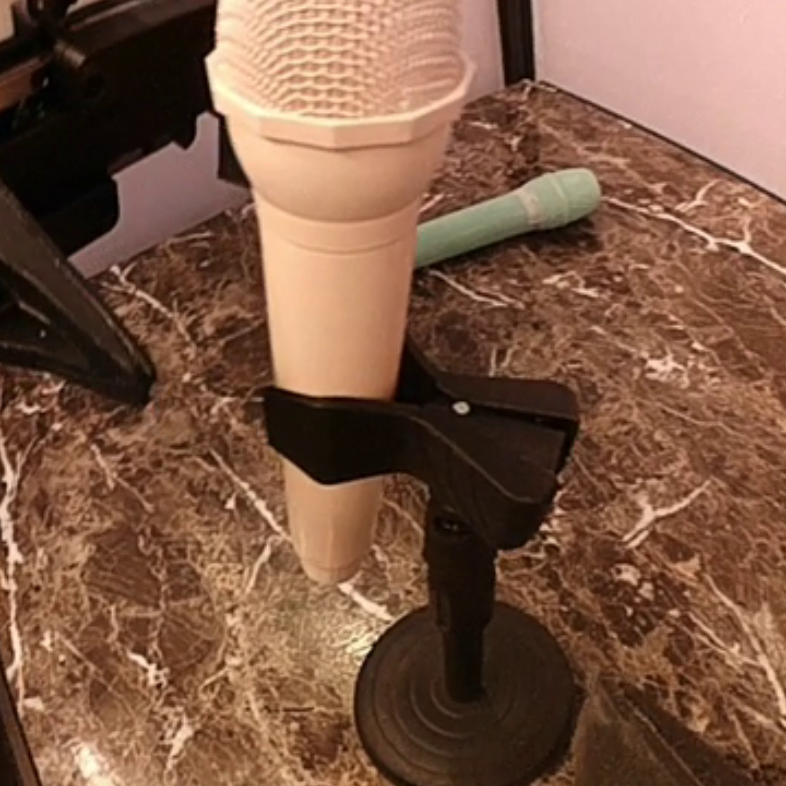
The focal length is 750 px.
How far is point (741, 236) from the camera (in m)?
0.533
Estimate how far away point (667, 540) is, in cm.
37.4
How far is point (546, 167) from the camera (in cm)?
65.4
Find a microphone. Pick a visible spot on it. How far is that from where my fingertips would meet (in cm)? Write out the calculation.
Where the fingertips would meet: at (295, 735), depth ≈ 9.4 cm
Microphone: at (339, 68), depth ≈ 11.9 cm
Ahead = object depth - fingertip depth = 11.9 - 9.4 = 2.5 cm
Right of the fingertips ≈ 0.8 cm
Down from the fingertips ≈ -10.0 cm
Total distance = sqrt(ahead^2 + right^2 + down^2) = sqrt(2.5^2 + 0.8^2 + (-10.0)^2) = 10.3 cm
